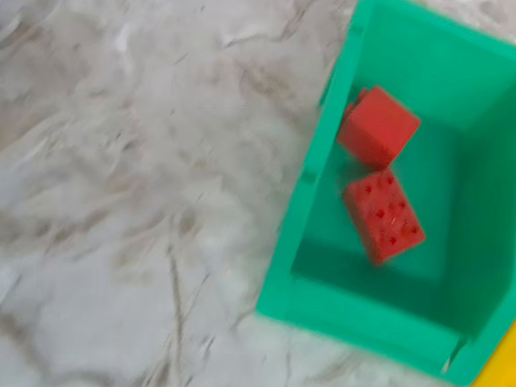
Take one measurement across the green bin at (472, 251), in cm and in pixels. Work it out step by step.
True size ≈ 18.2 cm
Opposite edges: (370, 349), (484, 34)
Size in the image = √((484 - 370)² + (349 - 34)²) = 335 px
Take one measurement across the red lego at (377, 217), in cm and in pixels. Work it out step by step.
True size ≈ 3.5 cm
Opposite edges: (356, 228), (407, 202)
Size in the image = √((407 - 356)² + (228 - 202)²) = 57 px
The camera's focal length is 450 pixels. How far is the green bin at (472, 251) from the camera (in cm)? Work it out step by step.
Depth = focal length × true size / size in the image = 450 × 18.2 / 335 = 24.4 cm
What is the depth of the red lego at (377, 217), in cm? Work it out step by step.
Depth = focal length × true size / size in the image = 450 × 3.5 / 57 = 27.6 cm
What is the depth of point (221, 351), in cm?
24.9
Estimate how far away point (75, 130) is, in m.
0.28
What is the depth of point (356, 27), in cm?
25.3
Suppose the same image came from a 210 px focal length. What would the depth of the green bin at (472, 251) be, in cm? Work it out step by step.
Depth = focal length × true size / size in the image = 210 × 18.2 / 335 = 11.4 cm
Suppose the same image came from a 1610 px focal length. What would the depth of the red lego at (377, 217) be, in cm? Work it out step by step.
Depth = focal length × true size / size in the image = 1610 × 3.5 / 57 = 98.9 cm
